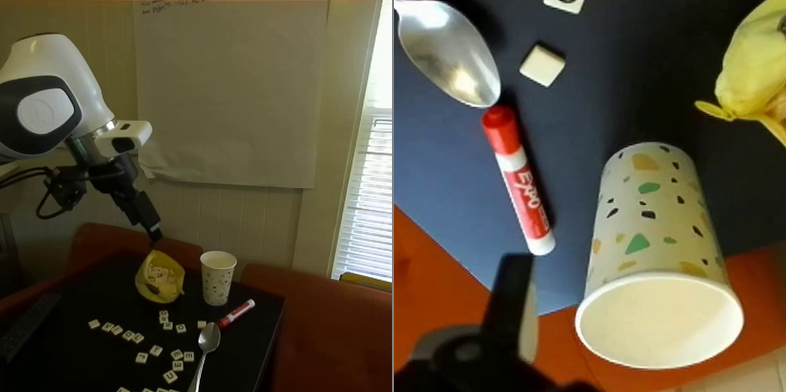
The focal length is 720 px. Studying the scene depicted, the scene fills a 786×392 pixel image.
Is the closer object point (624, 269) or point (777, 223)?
point (624, 269)

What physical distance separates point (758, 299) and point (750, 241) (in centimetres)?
22.9

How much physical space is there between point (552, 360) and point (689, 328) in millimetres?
368

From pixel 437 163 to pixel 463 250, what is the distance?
0.286ft

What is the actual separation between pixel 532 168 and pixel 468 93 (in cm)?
8.4

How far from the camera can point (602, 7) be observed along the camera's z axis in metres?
0.362

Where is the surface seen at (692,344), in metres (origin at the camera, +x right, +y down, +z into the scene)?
(0.056, 0.081, 0.391)

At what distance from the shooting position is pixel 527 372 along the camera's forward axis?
110 millimetres

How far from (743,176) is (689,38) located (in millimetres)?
114

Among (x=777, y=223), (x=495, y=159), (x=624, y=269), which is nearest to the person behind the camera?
(x=624, y=269)

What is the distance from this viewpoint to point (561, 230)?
493mm

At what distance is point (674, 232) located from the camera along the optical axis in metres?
0.368

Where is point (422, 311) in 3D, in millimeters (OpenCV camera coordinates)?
(-187, 129, 804)

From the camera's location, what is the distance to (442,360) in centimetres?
11.3

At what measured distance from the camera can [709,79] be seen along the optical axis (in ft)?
1.299

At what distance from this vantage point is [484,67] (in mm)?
371

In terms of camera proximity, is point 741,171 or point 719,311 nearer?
point 719,311

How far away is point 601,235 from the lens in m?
0.390

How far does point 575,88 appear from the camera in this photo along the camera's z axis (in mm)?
401

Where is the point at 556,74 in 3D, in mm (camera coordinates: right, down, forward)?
(-18, -66, 390)

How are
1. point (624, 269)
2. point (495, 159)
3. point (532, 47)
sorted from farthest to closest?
1. point (495, 159)
2. point (532, 47)
3. point (624, 269)

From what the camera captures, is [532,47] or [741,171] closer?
[532,47]

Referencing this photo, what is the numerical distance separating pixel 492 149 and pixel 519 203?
3.7 cm
